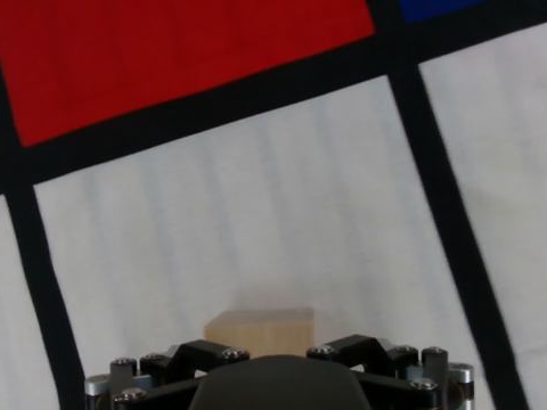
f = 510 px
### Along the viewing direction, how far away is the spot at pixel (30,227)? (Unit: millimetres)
That's 372 millimeters.

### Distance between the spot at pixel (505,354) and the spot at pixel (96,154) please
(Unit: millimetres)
Estimated: 316 millimeters.

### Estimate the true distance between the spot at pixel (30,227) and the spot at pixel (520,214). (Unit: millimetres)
The distance is about 343 millimeters.

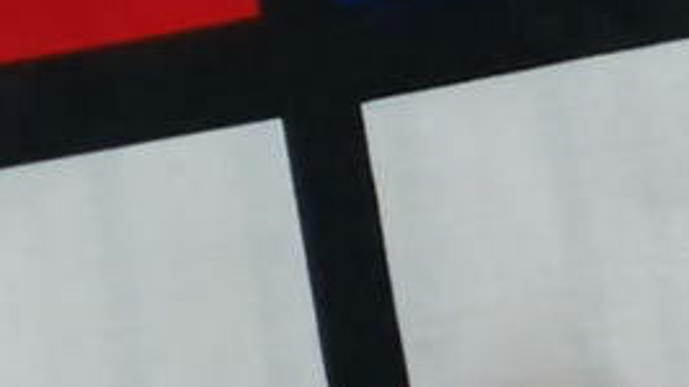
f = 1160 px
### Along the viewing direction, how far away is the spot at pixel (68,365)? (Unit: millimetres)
That's 327 millimeters.

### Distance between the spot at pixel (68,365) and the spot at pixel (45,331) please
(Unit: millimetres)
Estimated: 11 millimeters.

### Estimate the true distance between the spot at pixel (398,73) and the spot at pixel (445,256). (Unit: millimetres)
The distance is about 50 millimeters.

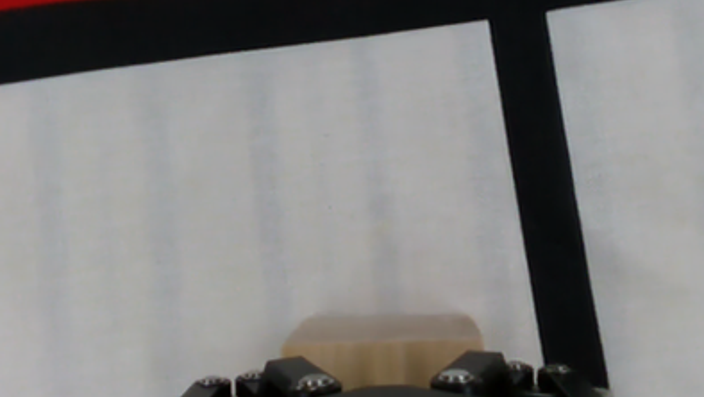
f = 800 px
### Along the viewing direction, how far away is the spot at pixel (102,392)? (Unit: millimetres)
That's 304 millimeters.

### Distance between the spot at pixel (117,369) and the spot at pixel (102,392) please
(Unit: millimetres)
Estimated: 10 millimeters.

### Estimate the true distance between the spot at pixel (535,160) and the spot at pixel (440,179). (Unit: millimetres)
The distance is about 36 millimeters.

